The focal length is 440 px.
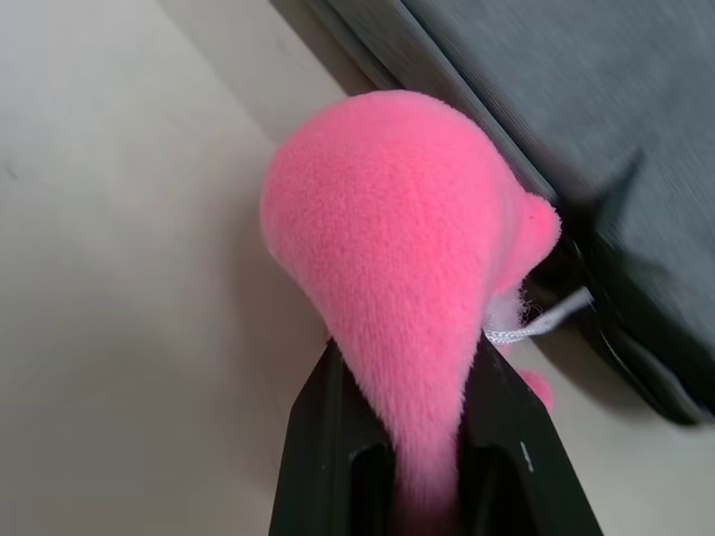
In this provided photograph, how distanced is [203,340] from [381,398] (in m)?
0.059

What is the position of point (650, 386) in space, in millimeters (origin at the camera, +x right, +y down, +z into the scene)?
(86, 34, 127)

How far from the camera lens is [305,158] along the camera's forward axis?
7.7 cm

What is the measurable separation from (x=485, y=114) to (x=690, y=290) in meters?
0.074

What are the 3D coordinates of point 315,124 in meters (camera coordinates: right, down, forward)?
(-0.008, -0.028, 0.084)

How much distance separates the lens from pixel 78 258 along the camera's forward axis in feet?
0.339

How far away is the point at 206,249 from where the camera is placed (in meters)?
0.111

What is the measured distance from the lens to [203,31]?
130 millimetres

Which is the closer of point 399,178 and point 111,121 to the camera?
point 399,178

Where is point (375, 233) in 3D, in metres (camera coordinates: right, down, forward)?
(0.003, -0.005, 0.065)

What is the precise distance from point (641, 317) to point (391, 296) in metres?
0.093

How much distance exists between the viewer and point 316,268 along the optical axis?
0.069 meters

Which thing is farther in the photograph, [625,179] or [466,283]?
[625,179]

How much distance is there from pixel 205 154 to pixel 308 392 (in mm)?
80

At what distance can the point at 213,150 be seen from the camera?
12.0 cm

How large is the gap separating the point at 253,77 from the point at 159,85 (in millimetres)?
27

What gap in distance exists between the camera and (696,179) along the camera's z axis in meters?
0.129

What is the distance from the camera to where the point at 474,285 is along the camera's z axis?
0.065 metres

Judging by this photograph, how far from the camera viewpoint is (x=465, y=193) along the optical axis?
0.068 metres

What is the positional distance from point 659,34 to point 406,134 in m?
0.120
